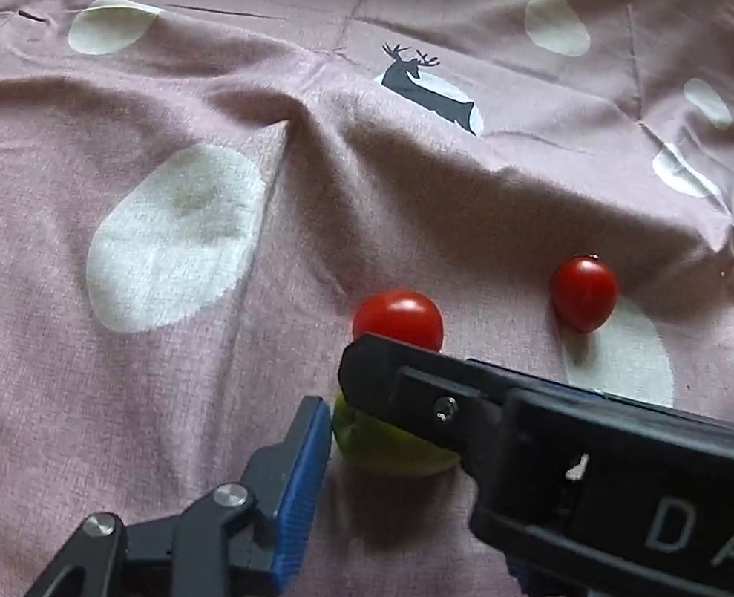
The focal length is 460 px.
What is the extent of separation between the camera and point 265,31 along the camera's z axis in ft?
0.775

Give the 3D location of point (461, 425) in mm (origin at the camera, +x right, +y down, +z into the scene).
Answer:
(16, 22, 77)

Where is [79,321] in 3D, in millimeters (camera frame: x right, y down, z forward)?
(-89, 7, 120)

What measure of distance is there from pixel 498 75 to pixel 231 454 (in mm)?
282

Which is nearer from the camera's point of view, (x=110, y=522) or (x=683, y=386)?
(x=110, y=522)

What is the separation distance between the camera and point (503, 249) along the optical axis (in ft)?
0.574

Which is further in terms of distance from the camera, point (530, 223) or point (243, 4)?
point (243, 4)

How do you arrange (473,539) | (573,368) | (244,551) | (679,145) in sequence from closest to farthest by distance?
(244,551) < (473,539) < (573,368) < (679,145)

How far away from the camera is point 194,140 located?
0.475ft

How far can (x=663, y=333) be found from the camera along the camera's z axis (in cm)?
18.8

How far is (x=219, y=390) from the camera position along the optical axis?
10.4cm

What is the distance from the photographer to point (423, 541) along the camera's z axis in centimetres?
12.0

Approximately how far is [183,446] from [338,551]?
2.12 inches

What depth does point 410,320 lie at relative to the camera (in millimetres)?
134

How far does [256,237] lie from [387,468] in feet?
0.240

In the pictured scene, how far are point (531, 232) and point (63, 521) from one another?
19.0cm

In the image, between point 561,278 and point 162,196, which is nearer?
point 162,196

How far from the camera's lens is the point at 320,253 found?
0.497ft

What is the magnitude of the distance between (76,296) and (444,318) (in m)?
0.128

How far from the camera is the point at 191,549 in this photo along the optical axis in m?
0.067

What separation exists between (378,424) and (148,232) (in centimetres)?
9.1

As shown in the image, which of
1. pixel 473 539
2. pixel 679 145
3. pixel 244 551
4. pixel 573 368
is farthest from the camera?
pixel 679 145

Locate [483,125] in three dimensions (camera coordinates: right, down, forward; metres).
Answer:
(0.064, -0.097, 0.236)
